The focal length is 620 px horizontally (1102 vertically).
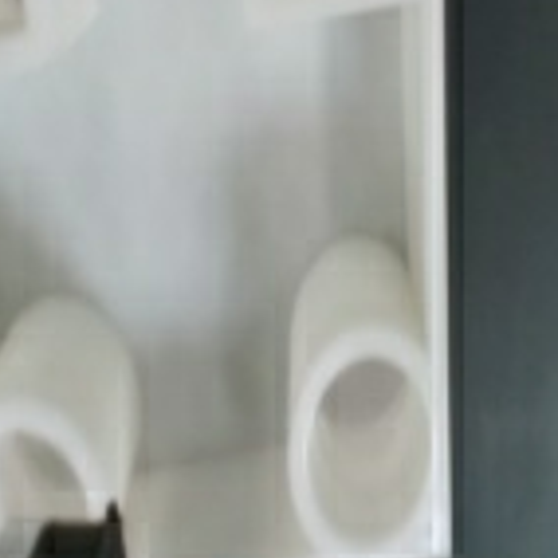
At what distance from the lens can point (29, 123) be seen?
0.138 meters

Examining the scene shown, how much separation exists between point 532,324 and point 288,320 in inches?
2.40

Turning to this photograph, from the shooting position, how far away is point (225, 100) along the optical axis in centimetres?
13.6

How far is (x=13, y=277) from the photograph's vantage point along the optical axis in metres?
0.146

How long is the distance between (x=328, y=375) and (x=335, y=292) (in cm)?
1.3

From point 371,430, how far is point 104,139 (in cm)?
7.2

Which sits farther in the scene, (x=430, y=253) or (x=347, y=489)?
(x=347, y=489)

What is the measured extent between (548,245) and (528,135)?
0.017 metres

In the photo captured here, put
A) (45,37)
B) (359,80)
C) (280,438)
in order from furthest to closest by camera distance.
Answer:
1. (280,438)
2. (359,80)
3. (45,37)

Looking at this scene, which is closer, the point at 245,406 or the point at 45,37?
the point at 45,37

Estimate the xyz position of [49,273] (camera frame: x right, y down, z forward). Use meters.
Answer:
(-0.051, -0.001, 0.146)

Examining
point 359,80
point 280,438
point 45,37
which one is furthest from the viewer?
point 280,438

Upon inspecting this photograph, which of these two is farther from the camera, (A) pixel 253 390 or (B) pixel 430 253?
(A) pixel 253 390

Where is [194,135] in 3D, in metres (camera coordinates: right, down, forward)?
(-0.018, -0.018, 0.138)

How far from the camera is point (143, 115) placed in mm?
137

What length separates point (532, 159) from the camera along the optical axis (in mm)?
140

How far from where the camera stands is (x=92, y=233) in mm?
143

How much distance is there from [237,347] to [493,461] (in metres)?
0.069

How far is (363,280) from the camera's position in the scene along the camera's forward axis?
130 millimetres

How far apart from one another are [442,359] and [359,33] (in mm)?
43

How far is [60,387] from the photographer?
0.129 m

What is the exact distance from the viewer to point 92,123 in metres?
0.138

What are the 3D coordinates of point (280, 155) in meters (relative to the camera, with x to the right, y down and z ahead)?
(0.000, -0.016, 0.138)
